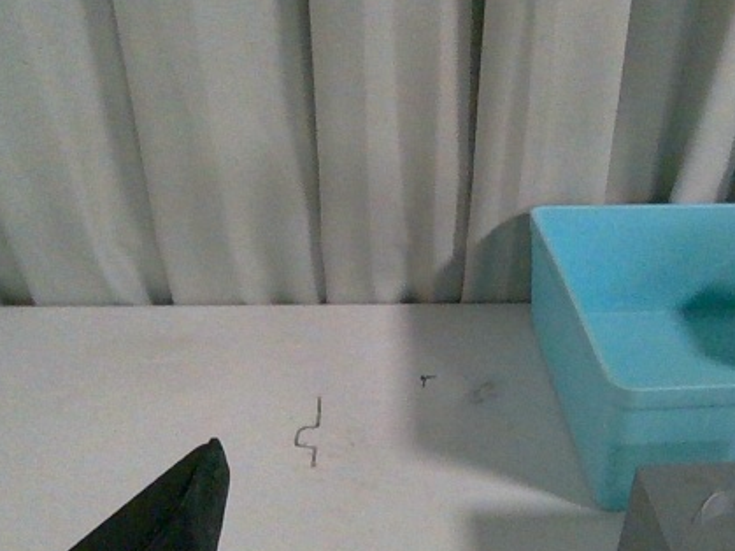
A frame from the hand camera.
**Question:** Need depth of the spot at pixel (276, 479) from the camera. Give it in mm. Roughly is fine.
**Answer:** Its depth is about 455 millimetres.

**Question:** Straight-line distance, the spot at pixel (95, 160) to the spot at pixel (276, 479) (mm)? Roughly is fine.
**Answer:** Estimated: 293 millimetres.

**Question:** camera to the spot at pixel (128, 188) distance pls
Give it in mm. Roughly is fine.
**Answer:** The camera is 591 millimetres from the spot at pixel (128, 188).

